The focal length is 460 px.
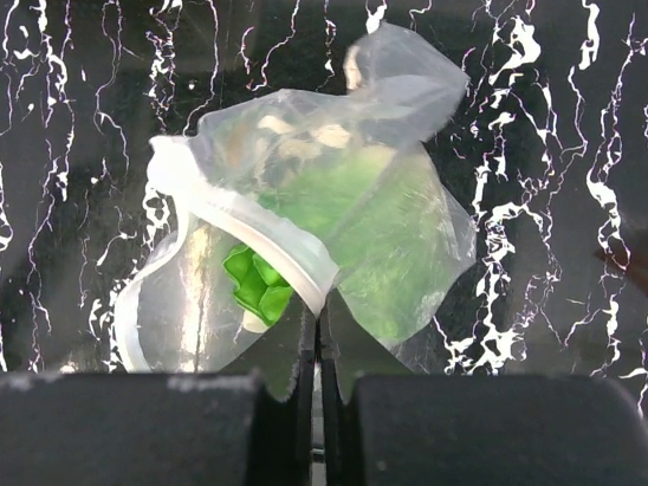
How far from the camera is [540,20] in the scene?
376 millimetres

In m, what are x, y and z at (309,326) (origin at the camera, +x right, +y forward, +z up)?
(-0.003, 0.107, -0.019)

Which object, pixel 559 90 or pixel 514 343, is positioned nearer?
pixel 559 90

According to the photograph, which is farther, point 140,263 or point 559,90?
point 140,263

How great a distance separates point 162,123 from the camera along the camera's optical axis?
16.27 inches

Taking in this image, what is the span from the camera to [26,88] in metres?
0.420

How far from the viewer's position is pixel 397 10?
0.385 m

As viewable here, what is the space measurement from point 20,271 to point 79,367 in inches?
4.26

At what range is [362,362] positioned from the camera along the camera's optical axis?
84mm

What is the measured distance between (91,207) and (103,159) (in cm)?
4.7

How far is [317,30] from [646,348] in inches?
15.52

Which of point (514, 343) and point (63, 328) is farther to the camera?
point (63, 328)

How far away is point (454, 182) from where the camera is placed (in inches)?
15.62

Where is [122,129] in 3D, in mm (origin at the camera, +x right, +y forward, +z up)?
(-184, 417, 103)

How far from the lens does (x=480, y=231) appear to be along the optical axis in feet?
1.310

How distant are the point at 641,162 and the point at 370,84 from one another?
0.235m

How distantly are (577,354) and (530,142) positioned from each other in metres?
0.189

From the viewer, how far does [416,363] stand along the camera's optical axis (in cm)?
41.7

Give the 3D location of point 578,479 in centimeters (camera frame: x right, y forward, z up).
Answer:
(1.6, 3.0, -1.5)

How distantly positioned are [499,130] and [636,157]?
11.5 cm

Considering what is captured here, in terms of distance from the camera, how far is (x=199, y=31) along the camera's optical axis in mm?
401
